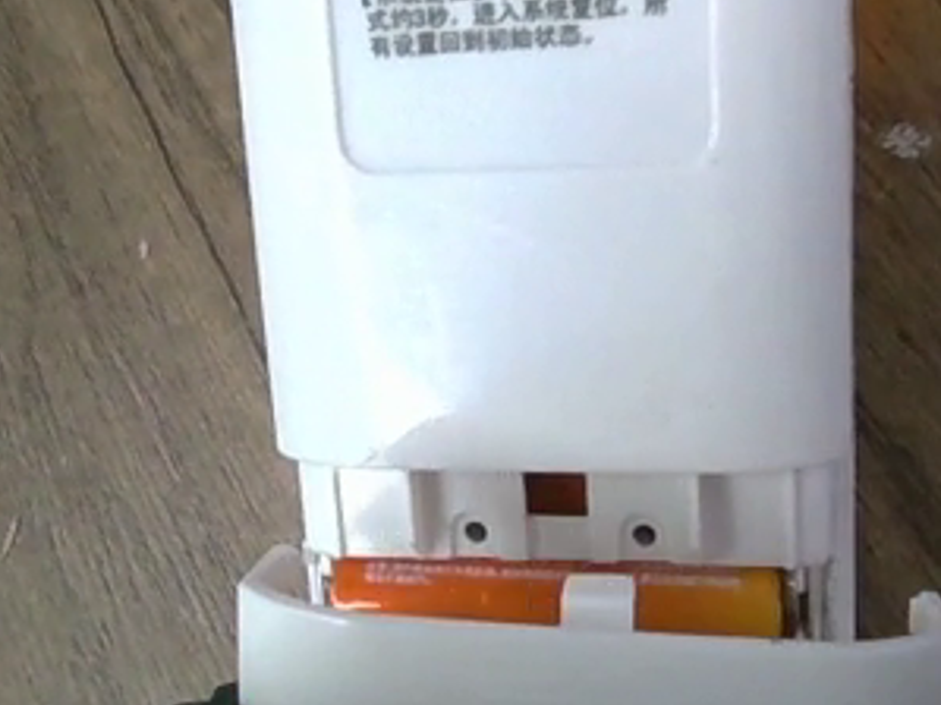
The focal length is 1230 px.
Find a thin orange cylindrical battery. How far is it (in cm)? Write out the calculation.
Pixel: (678, 599)
Endpoints: (331, 591), (781, 603)
Size in the image = √((781 - 331)² + (603 - 591)²) = 450 px
True size ≈ 3.3 cm
Depth = focal length · true size / size in the image = 1230 · 3.3 / 450 = 9.0 cm
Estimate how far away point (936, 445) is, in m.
0.13
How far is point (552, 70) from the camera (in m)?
0.09
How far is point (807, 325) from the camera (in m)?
0.09
